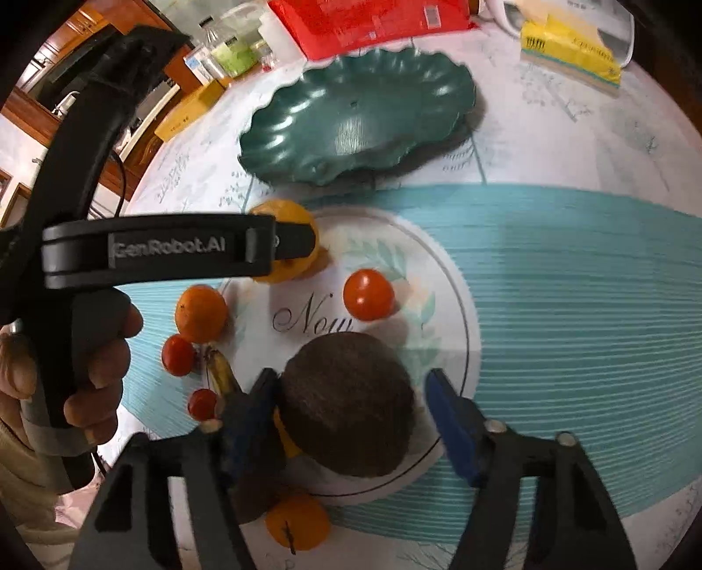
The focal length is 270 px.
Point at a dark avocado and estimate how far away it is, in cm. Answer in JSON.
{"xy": [347, 407], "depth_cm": 9.3}
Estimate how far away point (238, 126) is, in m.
0.309
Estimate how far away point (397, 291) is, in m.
0.156
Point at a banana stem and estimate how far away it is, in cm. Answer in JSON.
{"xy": [221, 372], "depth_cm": 10.8}
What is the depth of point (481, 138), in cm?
16.5
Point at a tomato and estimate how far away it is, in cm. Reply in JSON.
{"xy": [367, 293], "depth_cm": 13.8}
